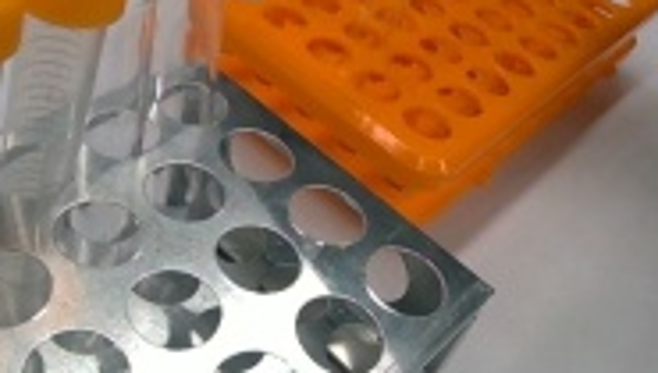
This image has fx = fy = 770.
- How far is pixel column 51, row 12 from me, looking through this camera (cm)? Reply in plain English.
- Maybe 13.0 cm.
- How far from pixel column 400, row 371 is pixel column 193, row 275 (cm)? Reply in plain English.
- That's roughly 4.6 cm.
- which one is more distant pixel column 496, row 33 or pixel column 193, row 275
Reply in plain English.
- Pixel column 496, row 33, I'd say.
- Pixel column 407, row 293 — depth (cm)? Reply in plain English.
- Roughly 18.1 cm from the viewpoint.
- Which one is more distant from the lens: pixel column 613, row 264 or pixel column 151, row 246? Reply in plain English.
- Pixel column 613, row 264 is the farther one.
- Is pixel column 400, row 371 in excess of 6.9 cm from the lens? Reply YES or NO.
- YES
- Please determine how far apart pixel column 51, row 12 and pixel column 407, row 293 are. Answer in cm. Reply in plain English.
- Roughly 10.0 cm.
